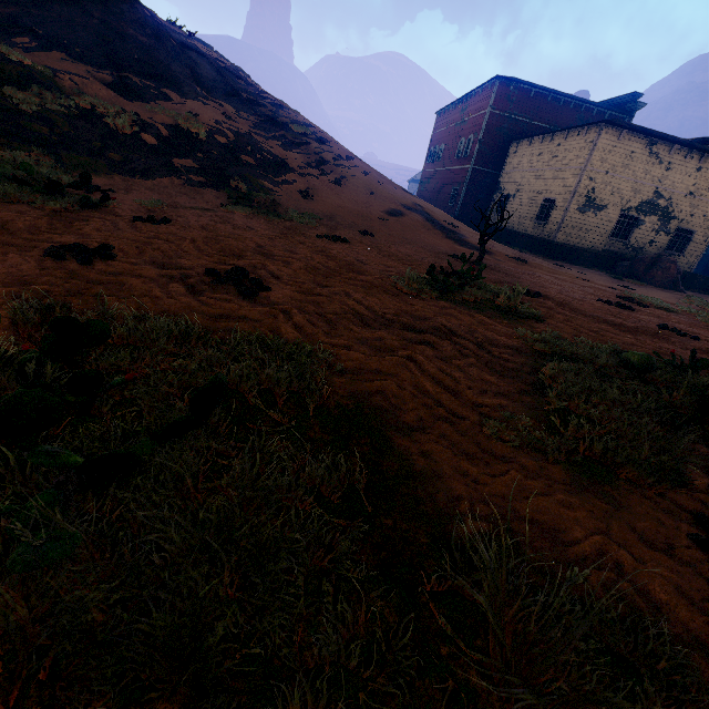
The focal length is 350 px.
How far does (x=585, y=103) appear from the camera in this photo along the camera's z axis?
2798cm

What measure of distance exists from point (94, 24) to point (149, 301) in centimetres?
1851

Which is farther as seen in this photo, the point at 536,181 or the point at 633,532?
the point at 536,181

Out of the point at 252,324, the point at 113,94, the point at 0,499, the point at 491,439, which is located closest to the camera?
the point at 0,499

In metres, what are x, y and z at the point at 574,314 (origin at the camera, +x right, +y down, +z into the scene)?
(4.30, -0.79, 6.94)

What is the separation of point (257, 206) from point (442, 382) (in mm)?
9900

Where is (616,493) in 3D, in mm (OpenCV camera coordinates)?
(1550, 823, 2098)

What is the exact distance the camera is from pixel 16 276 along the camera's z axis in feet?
10.3

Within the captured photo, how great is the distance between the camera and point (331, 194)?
15234 millimetres

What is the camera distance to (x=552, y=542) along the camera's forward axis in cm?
168

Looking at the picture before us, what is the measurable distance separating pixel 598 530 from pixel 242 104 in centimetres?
2194

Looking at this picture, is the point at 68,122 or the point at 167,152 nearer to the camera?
the point at 68,122

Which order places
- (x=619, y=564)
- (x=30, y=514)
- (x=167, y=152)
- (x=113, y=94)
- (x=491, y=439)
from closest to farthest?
(x=30, y=514) < (x=619, y=564) < (x=491, y=439) < (x=167, y=152) < (x=113, y=94)

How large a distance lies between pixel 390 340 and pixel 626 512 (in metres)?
2.20

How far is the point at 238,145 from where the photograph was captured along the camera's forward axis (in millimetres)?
13930

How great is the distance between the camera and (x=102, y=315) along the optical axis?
8.59 feet

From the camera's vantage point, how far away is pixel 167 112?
12.7 m

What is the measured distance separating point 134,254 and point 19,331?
2.35 meters

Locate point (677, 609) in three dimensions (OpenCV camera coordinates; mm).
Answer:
(1317, 1042, 1446)

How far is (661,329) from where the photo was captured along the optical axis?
7.37 m

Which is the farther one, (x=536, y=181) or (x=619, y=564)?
(x=536, y=181)

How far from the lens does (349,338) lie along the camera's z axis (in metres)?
3.43

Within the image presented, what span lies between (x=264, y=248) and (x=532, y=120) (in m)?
31.9
